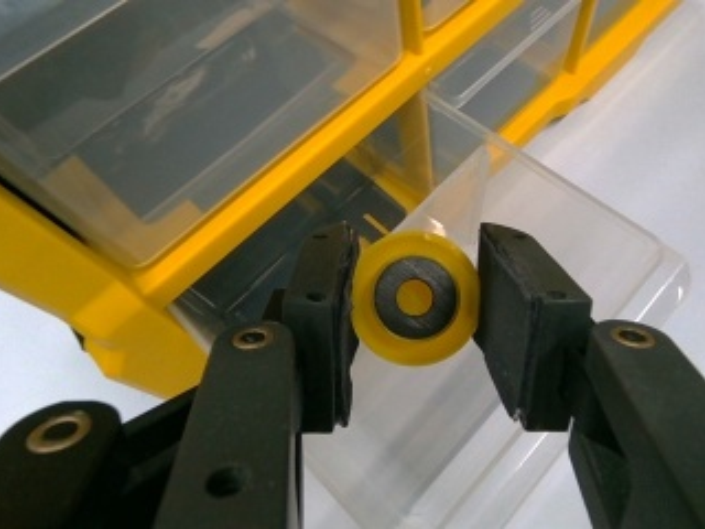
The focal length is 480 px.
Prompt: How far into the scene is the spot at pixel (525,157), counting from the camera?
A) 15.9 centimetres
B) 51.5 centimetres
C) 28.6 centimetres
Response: A

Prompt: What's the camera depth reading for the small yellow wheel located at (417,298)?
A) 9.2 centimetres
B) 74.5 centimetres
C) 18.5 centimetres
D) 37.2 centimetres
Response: A

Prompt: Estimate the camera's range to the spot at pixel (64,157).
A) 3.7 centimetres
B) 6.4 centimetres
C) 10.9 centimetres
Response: C

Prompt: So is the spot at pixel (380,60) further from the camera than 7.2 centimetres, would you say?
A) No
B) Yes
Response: B

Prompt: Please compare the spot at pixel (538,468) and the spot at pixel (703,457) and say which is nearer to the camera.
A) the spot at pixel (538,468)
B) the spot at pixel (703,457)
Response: B

